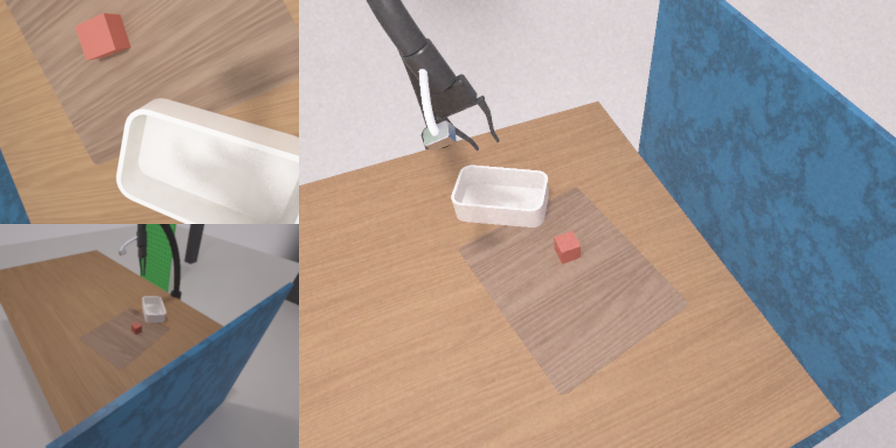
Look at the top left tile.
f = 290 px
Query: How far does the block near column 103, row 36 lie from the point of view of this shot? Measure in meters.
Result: 0.372 m
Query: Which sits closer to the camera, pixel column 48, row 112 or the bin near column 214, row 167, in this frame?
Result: The bin near column 214, row 167
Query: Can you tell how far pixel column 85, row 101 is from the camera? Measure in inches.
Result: 18.3 in
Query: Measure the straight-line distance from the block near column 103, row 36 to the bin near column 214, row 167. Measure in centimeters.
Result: 23.3 cm
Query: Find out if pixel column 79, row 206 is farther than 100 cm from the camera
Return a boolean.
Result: False
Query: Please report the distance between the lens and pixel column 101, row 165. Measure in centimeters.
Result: 48.7 cm
